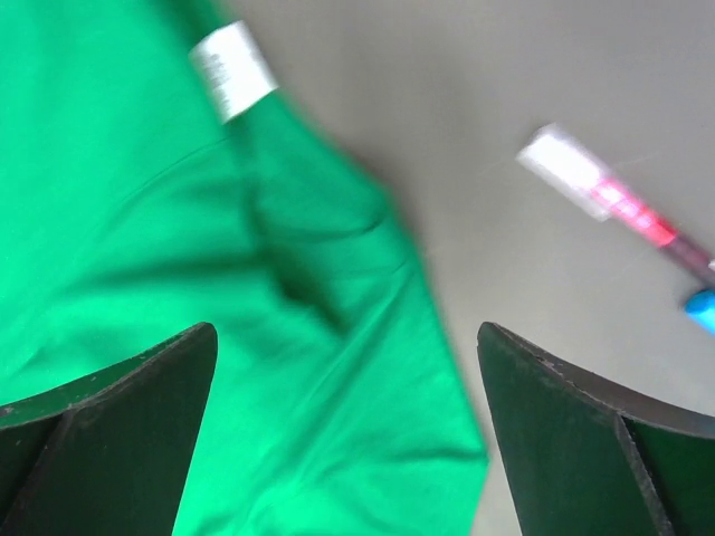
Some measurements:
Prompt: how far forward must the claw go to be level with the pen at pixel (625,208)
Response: 0.046m

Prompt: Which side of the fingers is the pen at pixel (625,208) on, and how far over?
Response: 0.107m to the right

